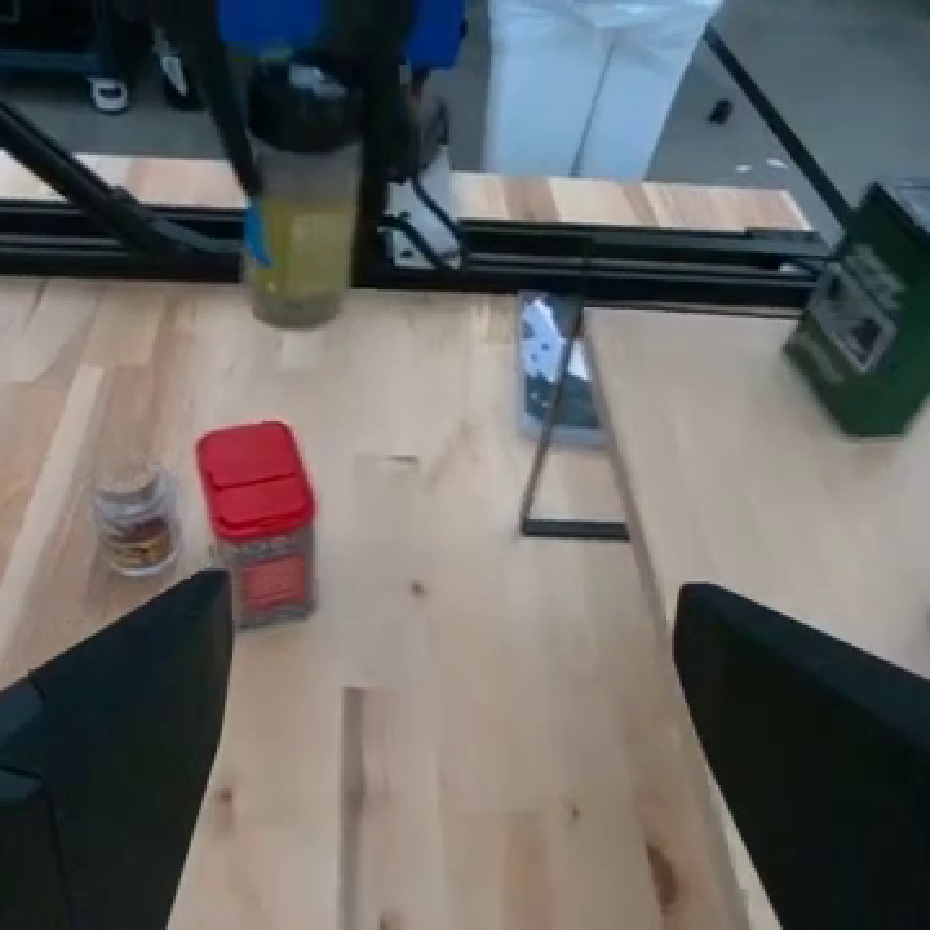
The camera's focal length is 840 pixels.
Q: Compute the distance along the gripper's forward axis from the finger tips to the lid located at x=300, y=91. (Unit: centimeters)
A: About 22.6 cm, forward only.
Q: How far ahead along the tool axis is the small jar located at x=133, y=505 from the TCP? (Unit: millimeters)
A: 279 mm or so.
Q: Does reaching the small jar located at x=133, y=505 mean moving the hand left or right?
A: The small jar located at x=133, y=505? left.
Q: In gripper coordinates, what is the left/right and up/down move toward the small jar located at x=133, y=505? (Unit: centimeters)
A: You'd move 13.2 cm left and 10.2 cm down.
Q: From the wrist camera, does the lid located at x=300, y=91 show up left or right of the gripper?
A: Left, I think.
